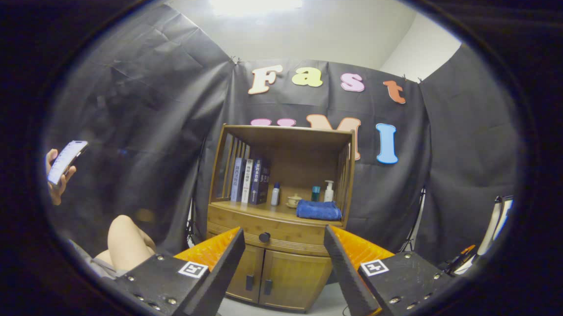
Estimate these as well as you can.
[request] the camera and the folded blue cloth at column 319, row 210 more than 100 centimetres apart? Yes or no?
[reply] No.
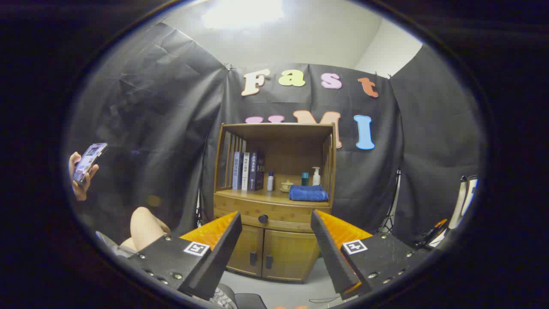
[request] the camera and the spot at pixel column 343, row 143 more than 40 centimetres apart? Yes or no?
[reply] Yes.
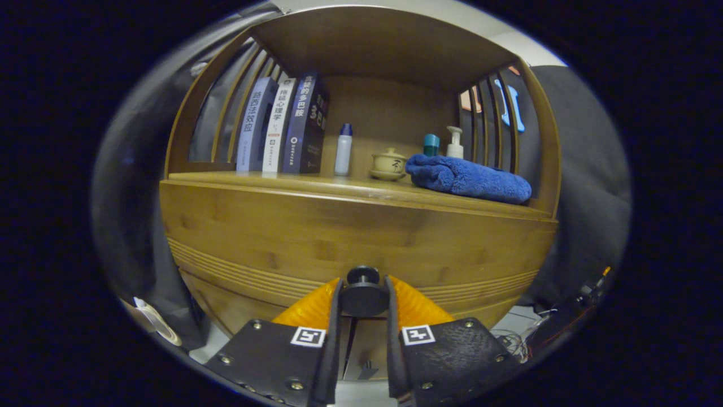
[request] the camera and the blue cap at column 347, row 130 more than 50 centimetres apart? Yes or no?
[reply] No.
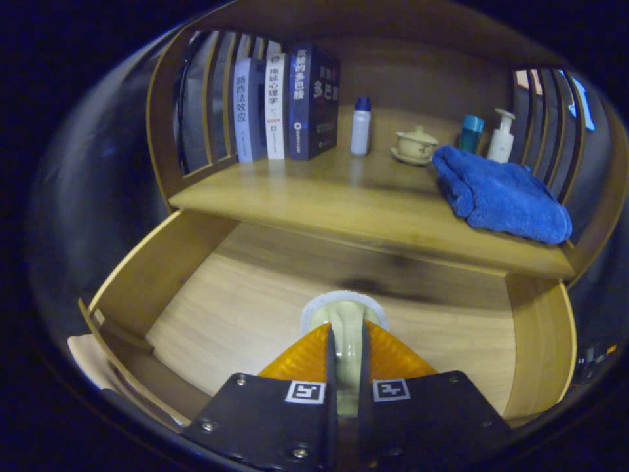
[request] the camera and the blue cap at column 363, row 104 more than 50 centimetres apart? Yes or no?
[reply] No.
